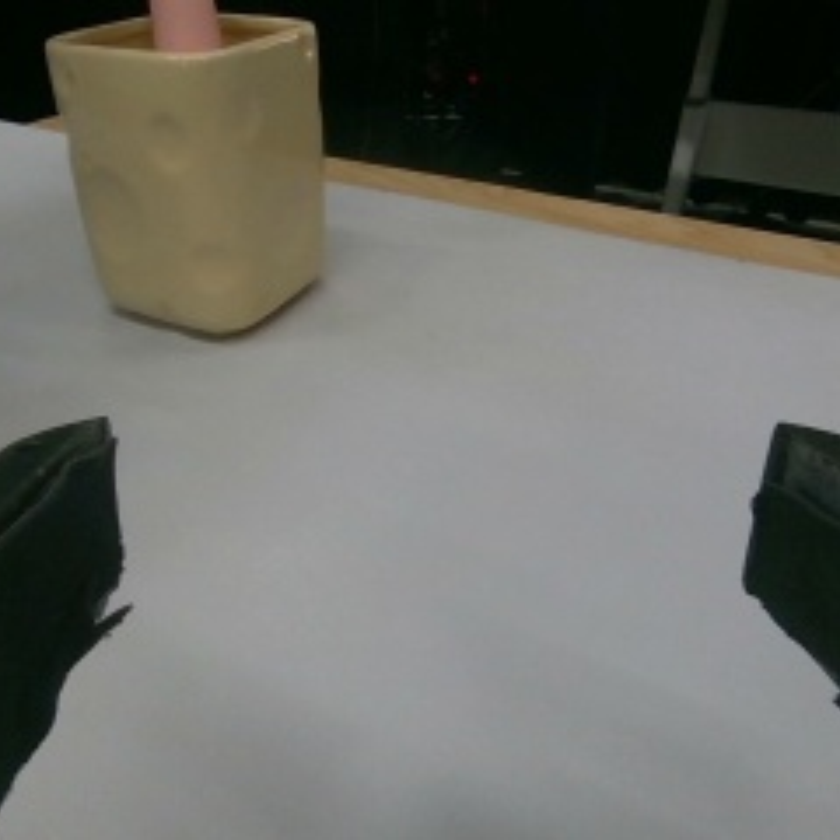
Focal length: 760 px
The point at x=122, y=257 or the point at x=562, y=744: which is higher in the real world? the point at x=122, y=257
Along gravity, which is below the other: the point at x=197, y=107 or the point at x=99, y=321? the point at x=99, y=321
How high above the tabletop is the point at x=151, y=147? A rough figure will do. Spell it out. eighty millimetres
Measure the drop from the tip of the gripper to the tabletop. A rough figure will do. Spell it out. eighty-seven millimetres
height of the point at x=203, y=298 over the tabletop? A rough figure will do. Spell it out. twenty-two millimetres
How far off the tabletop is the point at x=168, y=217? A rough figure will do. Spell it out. fifty-five millimetres
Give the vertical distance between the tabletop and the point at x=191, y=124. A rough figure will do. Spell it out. eighty-nine millimetres
